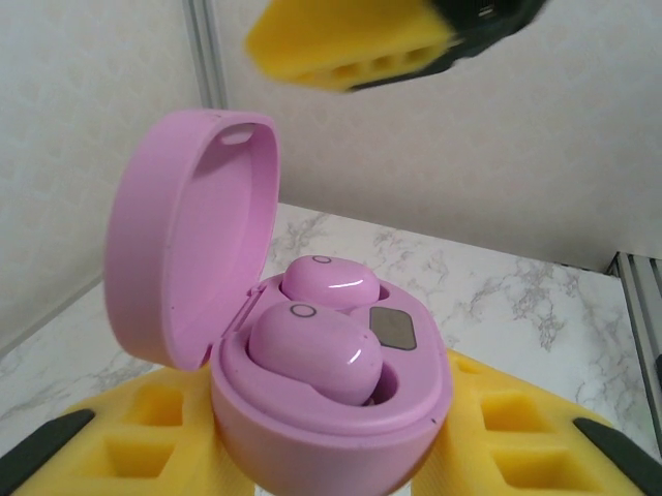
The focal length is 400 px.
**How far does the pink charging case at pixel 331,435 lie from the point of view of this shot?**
4.9 cm

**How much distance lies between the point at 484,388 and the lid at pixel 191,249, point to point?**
5.5 cm

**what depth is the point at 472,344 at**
49.1 cm

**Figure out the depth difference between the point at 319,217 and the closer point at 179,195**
67.8 cm

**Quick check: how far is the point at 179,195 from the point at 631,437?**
51.2 cm

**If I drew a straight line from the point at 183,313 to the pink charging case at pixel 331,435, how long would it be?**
3.3 cm

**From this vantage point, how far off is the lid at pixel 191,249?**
7.1 cm

